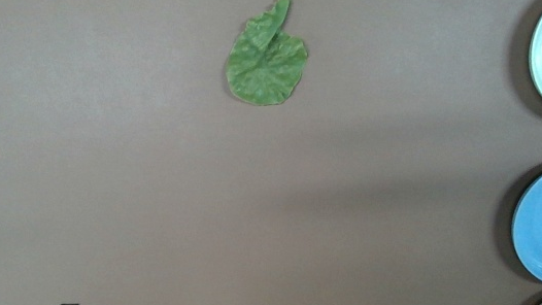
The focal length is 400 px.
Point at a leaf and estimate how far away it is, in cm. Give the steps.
Location: (266, 63)
Opposite edges: (239, 36), (303, 68)
Span in the image = √((303 - 239)² + (68 - 36)²) = 72 px
Real span ≈ 9.9 cm
Depth = focal length · real span / span in the image = 400 · 9.9 / 72 = 55.0 cm
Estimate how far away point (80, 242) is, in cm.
62.0
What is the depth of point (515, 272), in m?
0.607
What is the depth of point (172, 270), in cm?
62.3
